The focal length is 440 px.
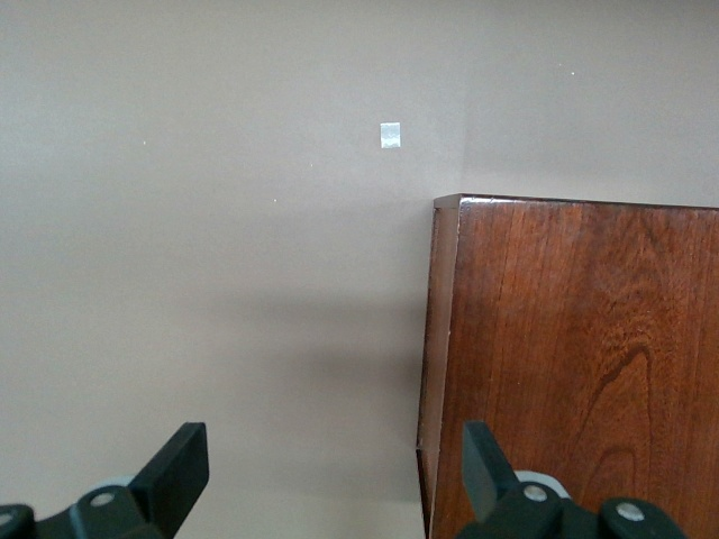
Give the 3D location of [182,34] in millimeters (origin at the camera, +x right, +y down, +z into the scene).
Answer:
(-220, -294, 527)

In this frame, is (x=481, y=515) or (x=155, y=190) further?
(x=155, y=190)

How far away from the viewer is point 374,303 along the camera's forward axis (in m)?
0.566

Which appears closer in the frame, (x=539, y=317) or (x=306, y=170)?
(x=539, y=317)

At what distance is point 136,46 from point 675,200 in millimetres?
690

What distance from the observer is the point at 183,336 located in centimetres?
58.5

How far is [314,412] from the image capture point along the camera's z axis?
592 mm

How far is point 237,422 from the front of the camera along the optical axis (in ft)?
1.967

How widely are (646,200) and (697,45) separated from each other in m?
0.181

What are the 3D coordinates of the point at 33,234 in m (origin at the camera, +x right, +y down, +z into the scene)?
(-0.439, -0.054, 0.575)

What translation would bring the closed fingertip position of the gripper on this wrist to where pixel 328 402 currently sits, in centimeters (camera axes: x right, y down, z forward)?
(-3.6, 11.1, 42.4)

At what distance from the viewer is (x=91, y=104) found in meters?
0.545

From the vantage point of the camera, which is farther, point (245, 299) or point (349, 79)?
point (245, 299)

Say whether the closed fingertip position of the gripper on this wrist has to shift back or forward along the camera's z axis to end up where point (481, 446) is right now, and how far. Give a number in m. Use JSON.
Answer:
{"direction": "back", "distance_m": 0.033}

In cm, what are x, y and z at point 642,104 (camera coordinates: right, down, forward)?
(33.3, -20.2, 51.5)

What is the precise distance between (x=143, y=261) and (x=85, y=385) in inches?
7.92

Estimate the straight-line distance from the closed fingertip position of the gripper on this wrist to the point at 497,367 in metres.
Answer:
0.228

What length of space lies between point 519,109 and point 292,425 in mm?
502

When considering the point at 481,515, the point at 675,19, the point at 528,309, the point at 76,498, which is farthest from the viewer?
the point at 76,498

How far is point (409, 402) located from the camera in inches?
22.97

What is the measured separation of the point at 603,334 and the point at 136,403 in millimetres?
585

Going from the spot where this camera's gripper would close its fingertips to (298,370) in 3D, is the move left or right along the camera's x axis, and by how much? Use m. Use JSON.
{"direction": "left", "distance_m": 0.076}

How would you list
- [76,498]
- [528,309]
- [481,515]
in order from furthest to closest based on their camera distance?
[76,498]
[528,309]
[481,515]

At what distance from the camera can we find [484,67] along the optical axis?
51.7cm

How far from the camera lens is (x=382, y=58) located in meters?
0.521

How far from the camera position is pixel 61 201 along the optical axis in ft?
1.857

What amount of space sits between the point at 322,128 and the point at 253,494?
511mm
